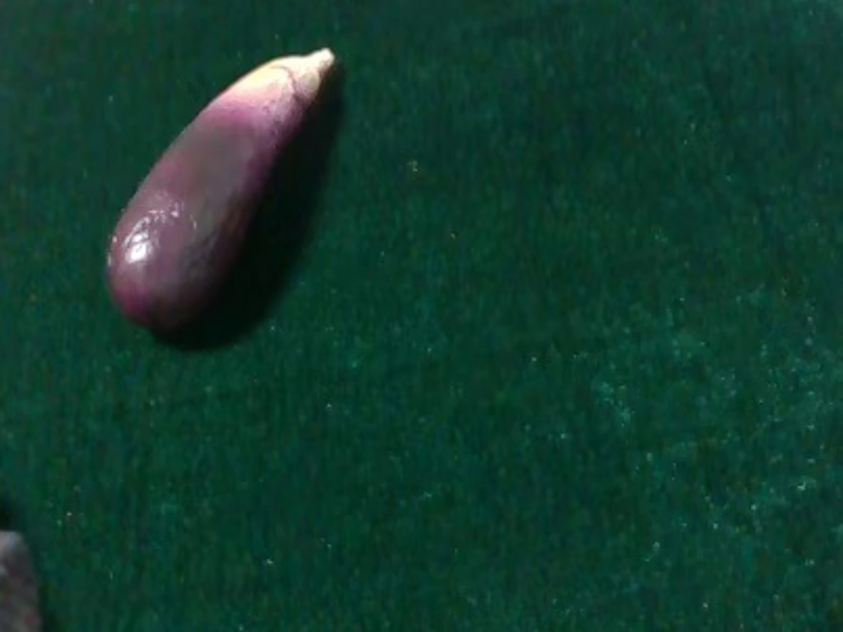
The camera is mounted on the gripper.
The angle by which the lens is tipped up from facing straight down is 41 deg.
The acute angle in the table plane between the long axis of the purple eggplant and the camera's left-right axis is 69 deg.
